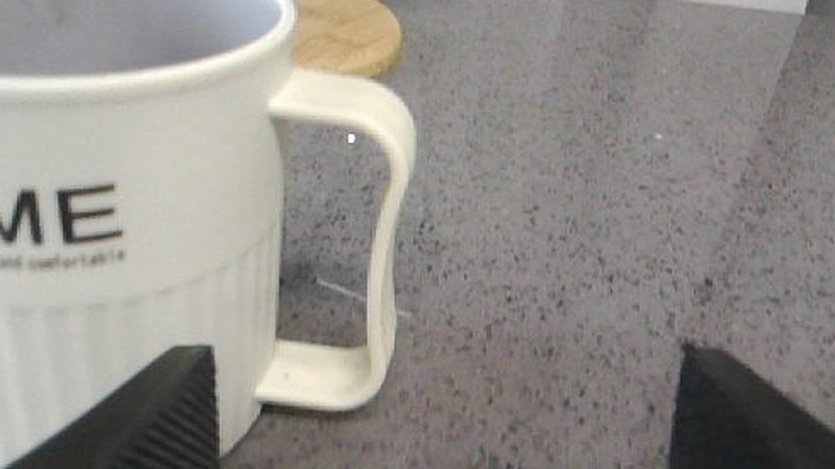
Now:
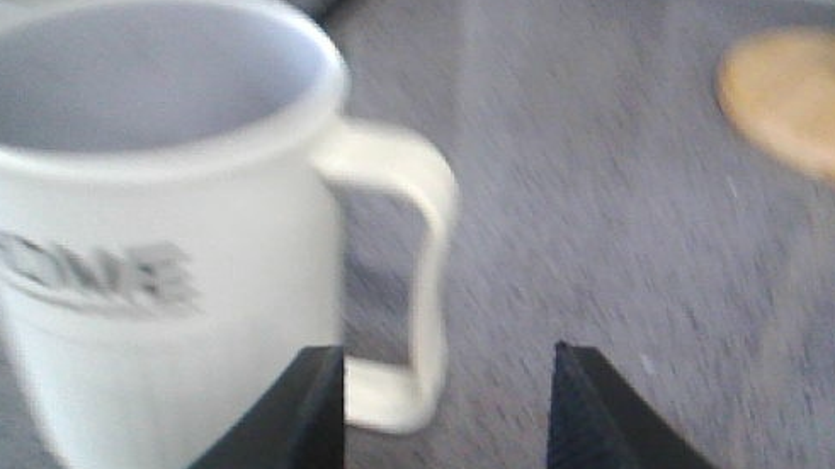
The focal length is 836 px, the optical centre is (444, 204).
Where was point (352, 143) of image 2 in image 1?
moved
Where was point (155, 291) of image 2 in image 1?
moved
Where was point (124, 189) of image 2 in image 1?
moved
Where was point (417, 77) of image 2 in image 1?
out of view
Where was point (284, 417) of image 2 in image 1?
on the gripper
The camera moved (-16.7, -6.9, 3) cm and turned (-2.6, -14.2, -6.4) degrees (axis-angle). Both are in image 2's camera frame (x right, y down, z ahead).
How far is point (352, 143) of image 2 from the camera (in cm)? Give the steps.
Same point in image 1: it moved, so can't triangulate
Depth ≈ 17.8 cm
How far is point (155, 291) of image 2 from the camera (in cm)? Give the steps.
Same point in image 1: it moved, so can't triangulate
Depth ≈ 16.1 cm
